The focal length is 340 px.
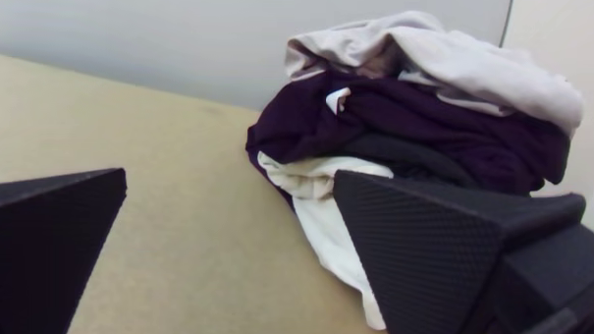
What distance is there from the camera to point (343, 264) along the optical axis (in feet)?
0.81

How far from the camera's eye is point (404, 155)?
0.25 metres

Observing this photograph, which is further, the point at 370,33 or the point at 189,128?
the point at 189,128

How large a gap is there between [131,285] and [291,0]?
19.81 inches

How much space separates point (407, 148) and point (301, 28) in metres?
0.39

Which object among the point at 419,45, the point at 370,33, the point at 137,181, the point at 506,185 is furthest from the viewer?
the point at 137,181

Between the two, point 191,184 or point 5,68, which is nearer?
point 191,184

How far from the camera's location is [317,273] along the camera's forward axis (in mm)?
279

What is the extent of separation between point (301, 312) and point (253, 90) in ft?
1.47

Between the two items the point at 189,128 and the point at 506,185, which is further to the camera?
the point at 189,128

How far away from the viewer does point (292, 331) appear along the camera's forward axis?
22.0 cm

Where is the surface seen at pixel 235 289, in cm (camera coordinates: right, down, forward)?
(-4.2, 9.3, 24.0)

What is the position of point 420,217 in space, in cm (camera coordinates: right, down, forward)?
(2.7, 1.2, 7.1)

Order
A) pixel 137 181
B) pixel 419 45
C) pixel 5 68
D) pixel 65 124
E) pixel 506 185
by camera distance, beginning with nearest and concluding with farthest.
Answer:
1. pixel 506 185
2. pixel 419 45
3. pixel 137 181
4. pixel 65 124
5. pixel 5 68

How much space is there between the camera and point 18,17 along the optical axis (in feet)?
1.45

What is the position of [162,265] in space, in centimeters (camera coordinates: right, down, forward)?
(-9.6, 7.9, 23.4)

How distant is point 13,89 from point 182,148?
0.957 feet

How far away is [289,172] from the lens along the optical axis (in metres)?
0.33

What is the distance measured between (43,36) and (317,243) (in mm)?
613

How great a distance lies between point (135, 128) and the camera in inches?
15.47

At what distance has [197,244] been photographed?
267mm

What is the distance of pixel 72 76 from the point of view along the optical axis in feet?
1.53

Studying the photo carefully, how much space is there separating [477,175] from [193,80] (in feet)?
1.65
